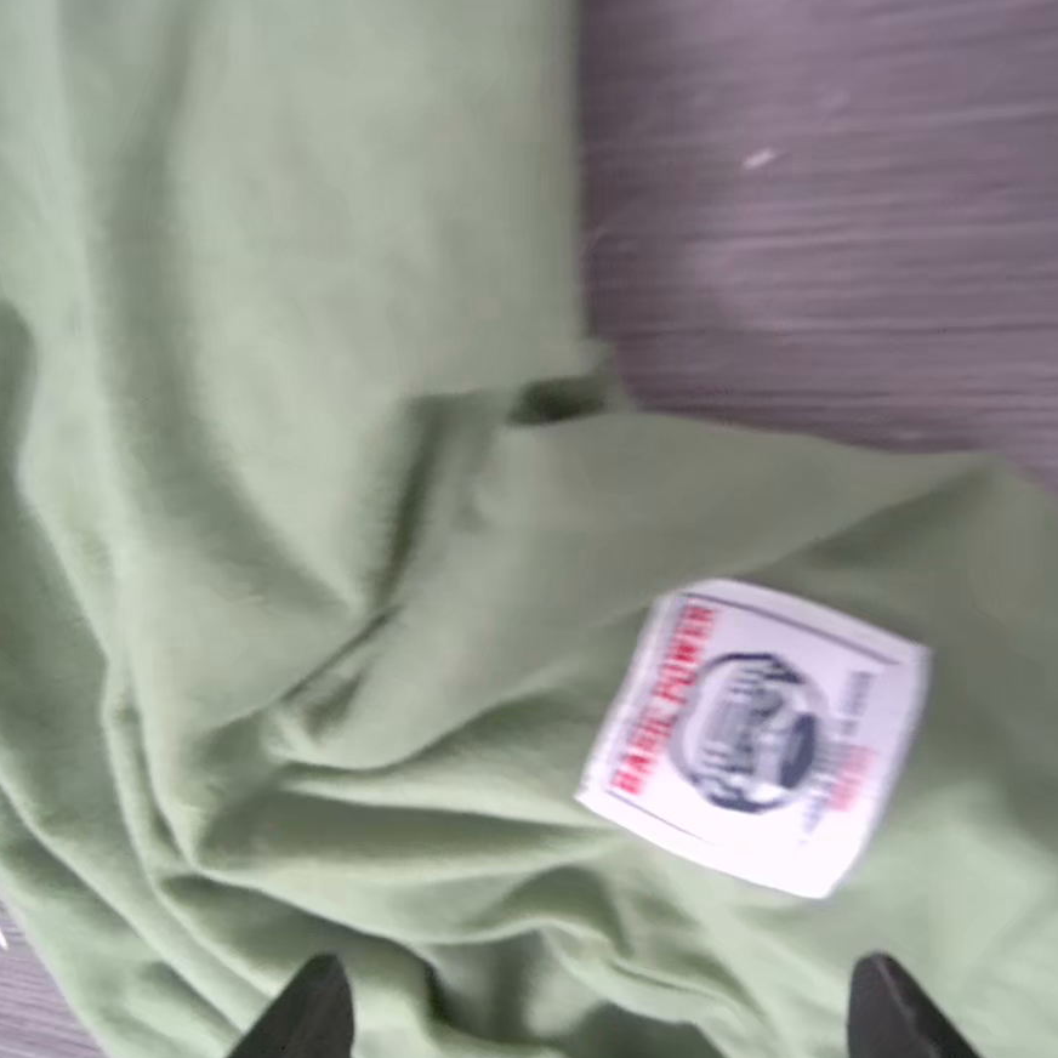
Q: Hey, the place where the green cloth @ (85, 113) is: how would the white sewn label @ (757, 729) have to move to get there, in the camera's left/right, up/down and forward/back? In centimetres, please. Round it.
A: 9 cm left; 8 cm up; 1 cm back.
Q: I need to know whether the white sewn label is narrow enough for fingers that open to 10 cm. Is it? Answer yes or no.
A: Yes.
